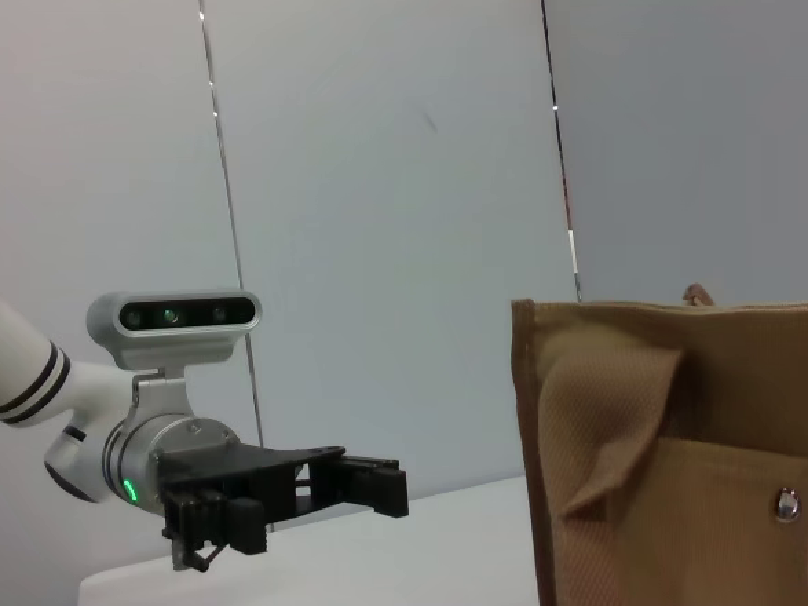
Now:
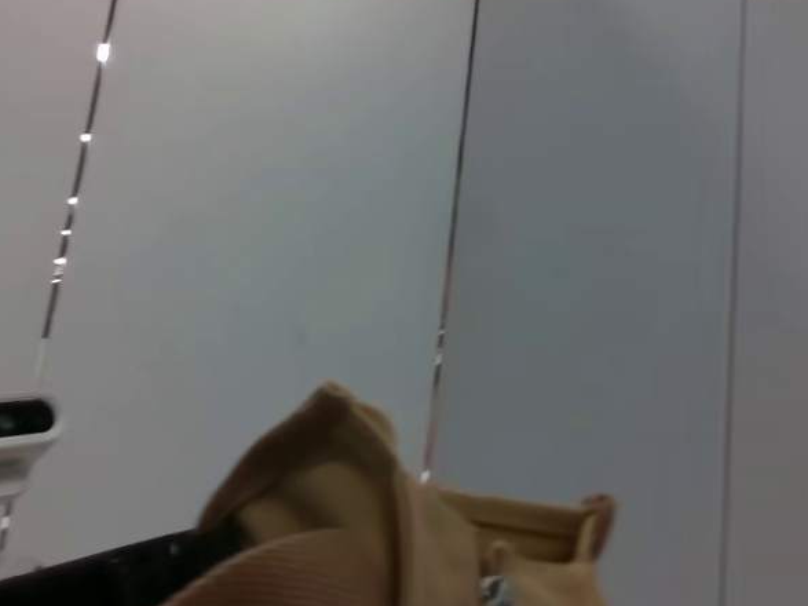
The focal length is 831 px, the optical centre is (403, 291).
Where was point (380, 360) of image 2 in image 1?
[504, 128]
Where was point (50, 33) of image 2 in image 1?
out of view
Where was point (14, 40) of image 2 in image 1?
out of view
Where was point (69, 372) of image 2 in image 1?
[254, 201]
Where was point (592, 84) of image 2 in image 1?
out of view
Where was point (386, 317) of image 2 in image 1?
[500, 87]
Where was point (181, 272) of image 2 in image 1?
[315, 92]
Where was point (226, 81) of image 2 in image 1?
out of view
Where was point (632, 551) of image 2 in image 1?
[774, 219]
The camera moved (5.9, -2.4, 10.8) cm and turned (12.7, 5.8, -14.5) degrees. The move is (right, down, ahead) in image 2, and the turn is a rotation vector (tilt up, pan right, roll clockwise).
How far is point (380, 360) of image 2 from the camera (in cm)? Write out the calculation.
Match in image 1: (504, 128)
Lens distortion: small
With the camera's turn undone = (504, 128) rotated by (-12.7, -5.8, 14.5) degrees = (433, 332)
Shift in x = 433 - 380 = 53 px
Pixels from centre = 433 - 403 = 30 px
Depth = (focal length × move right - pixels from centre × move ahead) / shift = (831 × 5.9 - 30 × 10.8) / 53 = (4902.9 - 324) / 53 = 4578.9 / 53 = 86.4 cm
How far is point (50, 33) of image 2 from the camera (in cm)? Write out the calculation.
Match in image 1: out of view, so can't triangulate
Depth by eye ≈ 76.5 cm
